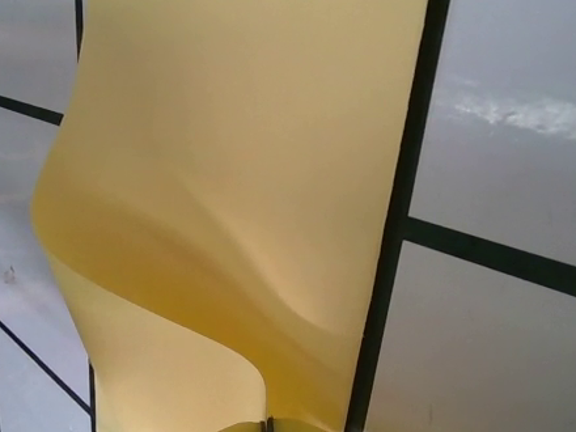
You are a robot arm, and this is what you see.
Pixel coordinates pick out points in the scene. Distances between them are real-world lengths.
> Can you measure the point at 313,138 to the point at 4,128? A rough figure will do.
14 centimeters
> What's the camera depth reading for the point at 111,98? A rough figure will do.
13 centimeters
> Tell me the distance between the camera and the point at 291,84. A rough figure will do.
9 centimeters
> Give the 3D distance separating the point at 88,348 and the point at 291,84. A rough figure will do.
11 centimeters
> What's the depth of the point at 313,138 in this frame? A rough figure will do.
9 centimeters
